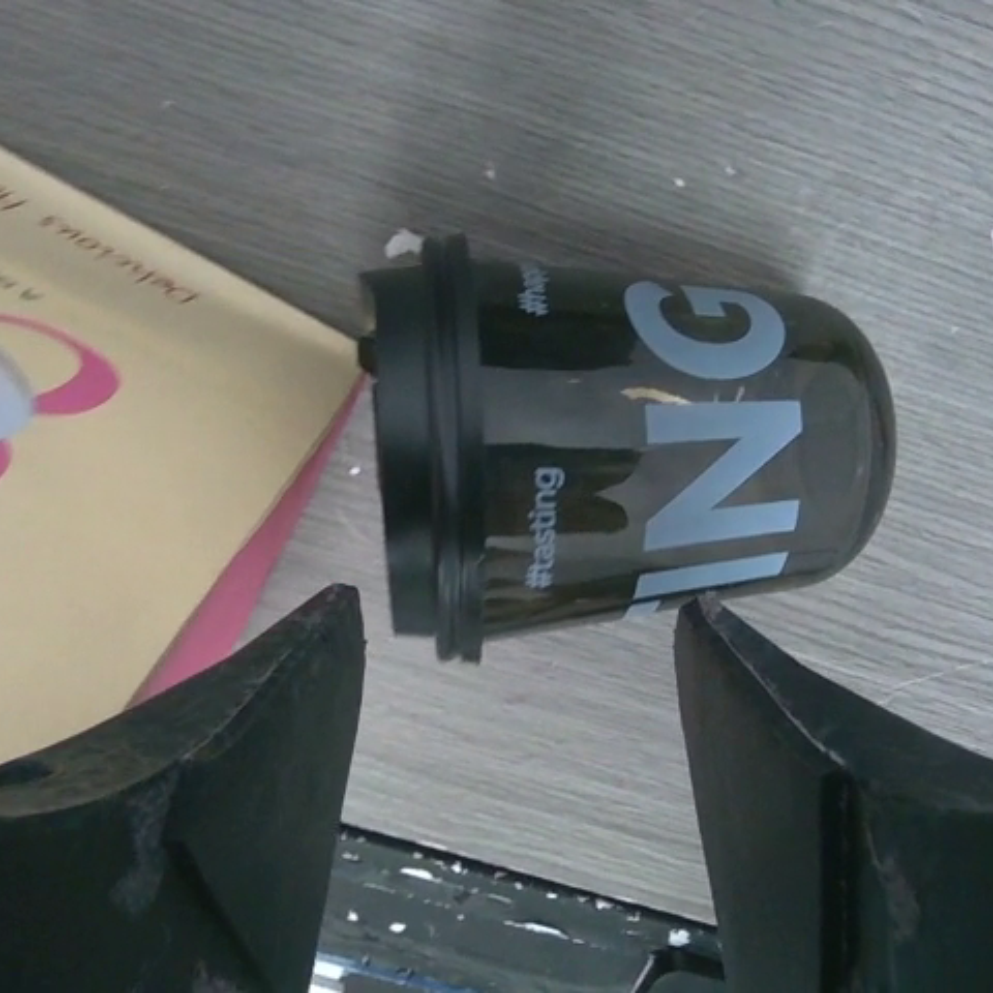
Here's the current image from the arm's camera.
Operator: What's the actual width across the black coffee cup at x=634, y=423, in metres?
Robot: 0.064 m
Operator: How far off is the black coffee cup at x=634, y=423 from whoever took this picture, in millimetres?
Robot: 154 mm
